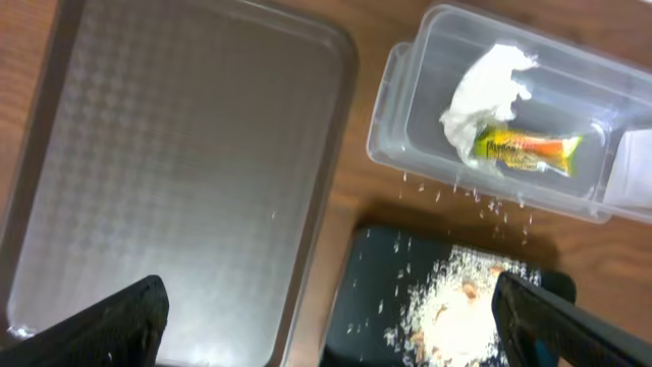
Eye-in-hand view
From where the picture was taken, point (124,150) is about 0.341 m away.
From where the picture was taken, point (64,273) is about 0.336 m away.
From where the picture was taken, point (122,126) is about 0.340 m away.
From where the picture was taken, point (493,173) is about 0.369 m away.
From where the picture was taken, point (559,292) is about 0.398 m away.
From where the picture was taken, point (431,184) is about 0.386 m away.
